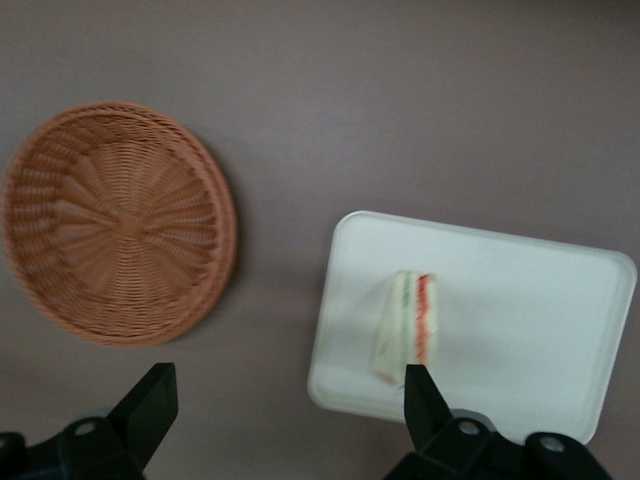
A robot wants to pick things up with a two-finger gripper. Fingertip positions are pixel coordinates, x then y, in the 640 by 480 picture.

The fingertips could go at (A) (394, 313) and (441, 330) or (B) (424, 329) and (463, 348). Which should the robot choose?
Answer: A

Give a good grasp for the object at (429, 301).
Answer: [[398, 311], [438, 330]]

